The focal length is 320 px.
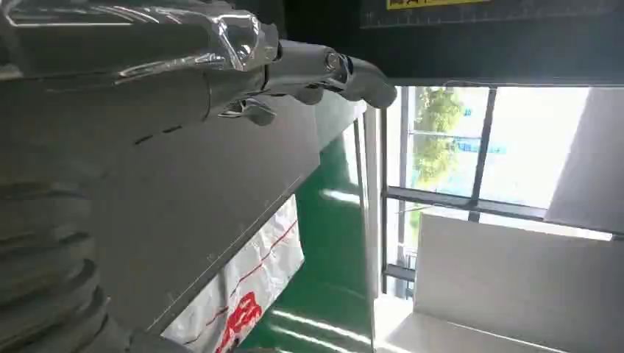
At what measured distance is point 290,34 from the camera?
435 mm
